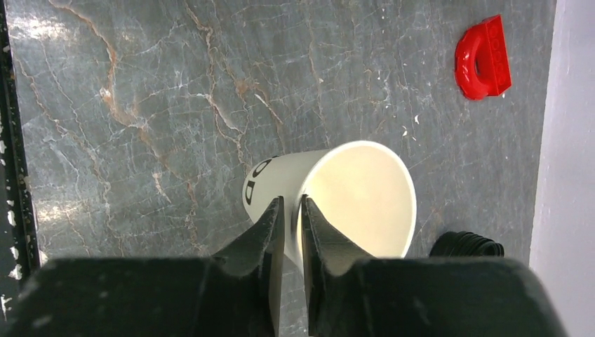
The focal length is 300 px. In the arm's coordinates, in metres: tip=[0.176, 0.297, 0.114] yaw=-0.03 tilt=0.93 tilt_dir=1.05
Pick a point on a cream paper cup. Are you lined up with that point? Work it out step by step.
Cream paper cup: at (353, 178)
Spot straight below the gripper: (221, 178)
Offset right in the picture ≈ 0.063 m
Offset up in the picture ≈ 0.006 m
Picture right, in the arm's axes = (cos(yaw), sin(yaw)) = (cos(-0.03), sin(-0.03)) = (1.000, -0.030)
Picture up, in the arm's axes = (-sin(yaw), cos(yaw)) = (0.030, 1.000)
Move = offset right · picture right + offset up · picture up = 0.063 · (1.000, -0.030) + 0.006 · (0.030, 1.000) = (0.063, 0.004) m
Target = tip + move = (0.176, 0.297) + (0.063, 0.004) = (0.239, 0.301) m
Length of the move = √(0.063² + 0.004²) = 0.063 m
Lined up (within 0.02 m)? 0.063 ≥ 0.02, so no
